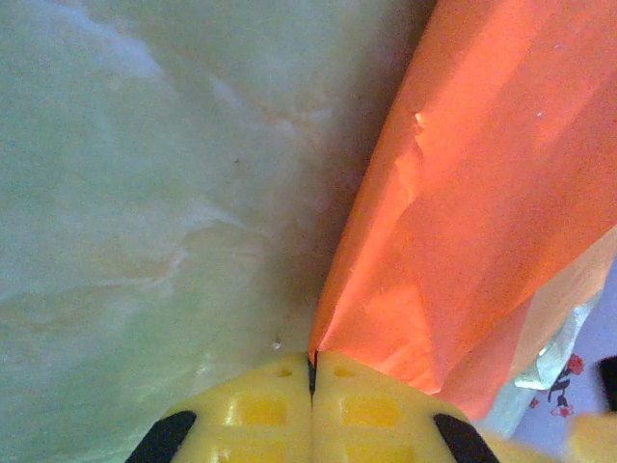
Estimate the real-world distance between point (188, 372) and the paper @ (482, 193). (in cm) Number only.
10.9
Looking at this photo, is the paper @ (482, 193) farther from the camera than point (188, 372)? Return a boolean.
true
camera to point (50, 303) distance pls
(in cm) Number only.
6.0
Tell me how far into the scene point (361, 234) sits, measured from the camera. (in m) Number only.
0.094
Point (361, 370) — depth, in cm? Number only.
7.9
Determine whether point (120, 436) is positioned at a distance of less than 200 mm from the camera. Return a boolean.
true
